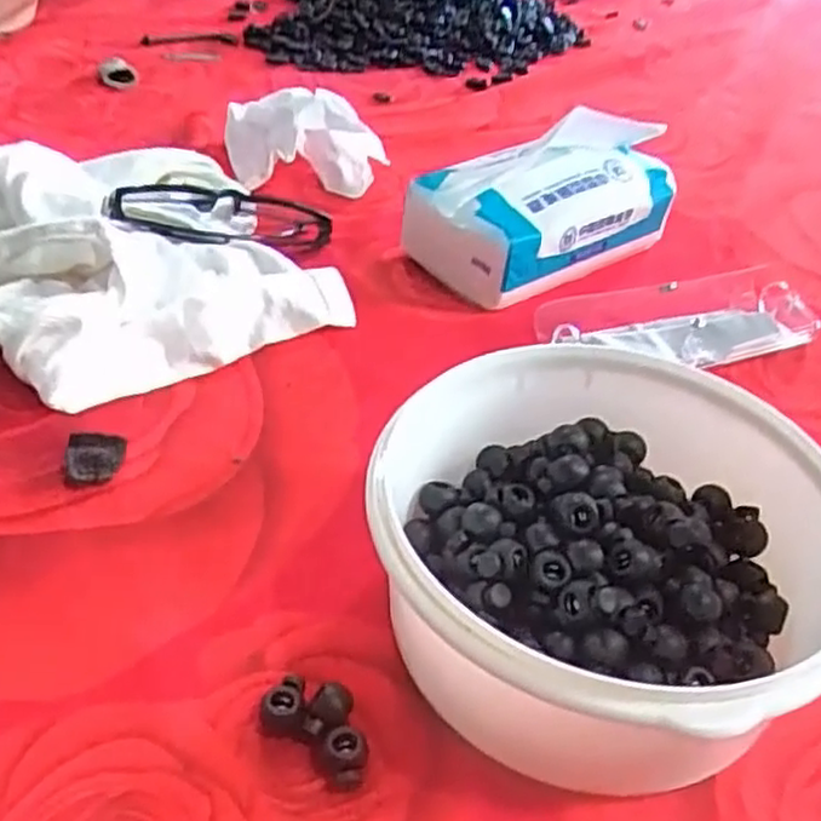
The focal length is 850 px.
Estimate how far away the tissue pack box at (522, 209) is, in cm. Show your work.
Edge pixels: (401, 244), (666, 129)
Real size ~ 17.9 cm
Apparent size = sqrt((666 - 401)**2 + (244 - 129)**2) = 289 px
Depth = focal length * real size / apparent size = 850 * 17.9 / 289 = 52.6 cm
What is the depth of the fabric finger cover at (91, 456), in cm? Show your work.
Edge pixels: (63, 459), (124, 459)
Real size ~ 2.7 cm
Apparent size = 124 - 63 = 61 px
Depth = focal length * real size / apparent size = 850 * 2.7 / 61 = 37.6 cm
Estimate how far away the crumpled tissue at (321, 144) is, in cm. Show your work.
Edge pixels: (223, 137), (385, 151)
Real size ~ 11.7 cm
Apparent size = sqrt((385 - 223)**2 + (151 - 137)**2) = 163 px
Depth = focal length * real size / apparent size = 850 * 11.7 / 163 = 61.0 cm
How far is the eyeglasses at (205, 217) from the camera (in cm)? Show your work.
Edge pixels: (104, 202), (331, 231)
Real size ~ 13.6 cm
Apparent size = sqrt((331 - 104)**2 + (231 - 202)**2) = 229 px
Depth = focal length * real size / apparent size = 850 * 13.6 / 229 = 50.5 cm
